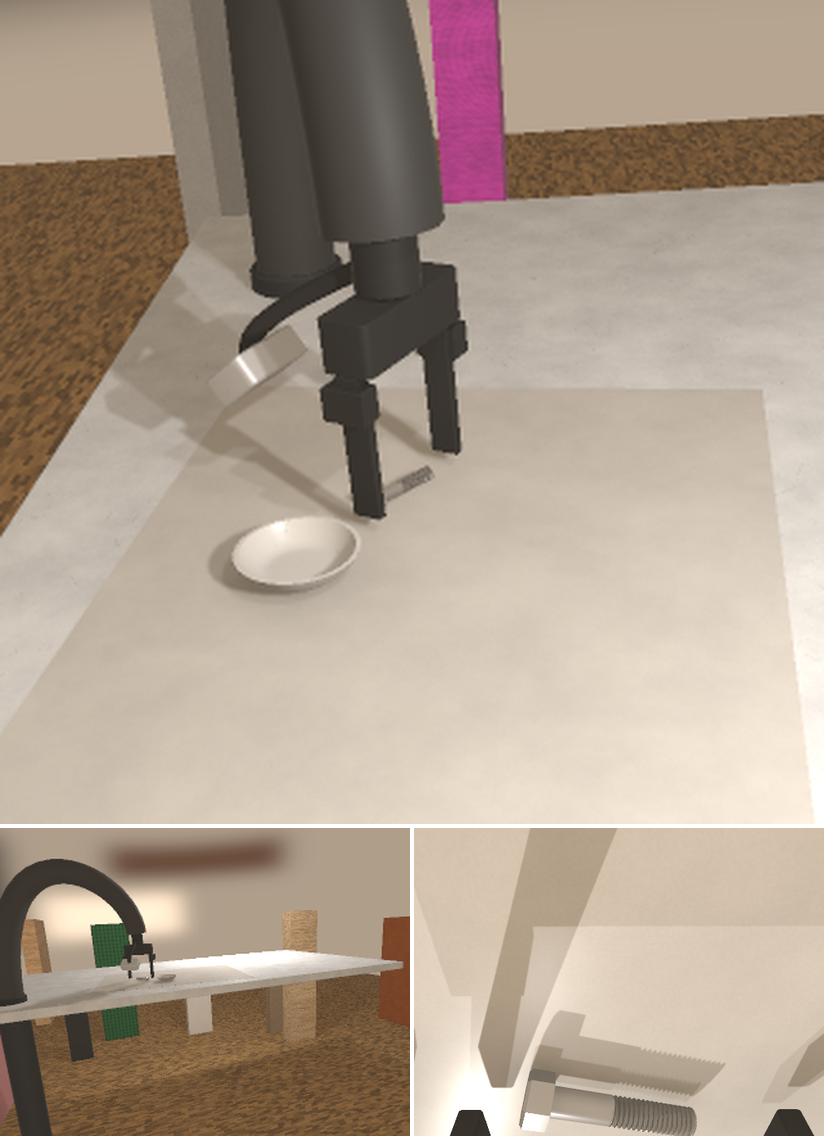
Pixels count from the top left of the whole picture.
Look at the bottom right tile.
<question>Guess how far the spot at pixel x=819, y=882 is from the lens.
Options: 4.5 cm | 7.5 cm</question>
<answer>7.5 cm</answer>
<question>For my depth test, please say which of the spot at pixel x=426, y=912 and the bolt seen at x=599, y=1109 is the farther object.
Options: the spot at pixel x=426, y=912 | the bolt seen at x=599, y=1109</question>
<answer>the bolt seen at x=599, y=1109</answer>
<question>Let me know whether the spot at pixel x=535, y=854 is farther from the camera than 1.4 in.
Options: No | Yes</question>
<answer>Yes</answer>
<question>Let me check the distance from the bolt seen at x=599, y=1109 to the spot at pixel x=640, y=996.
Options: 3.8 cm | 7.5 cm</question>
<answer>3.8 cm</answer>
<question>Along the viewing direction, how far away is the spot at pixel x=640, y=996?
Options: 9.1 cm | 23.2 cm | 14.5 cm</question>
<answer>9.1 cm</answer>
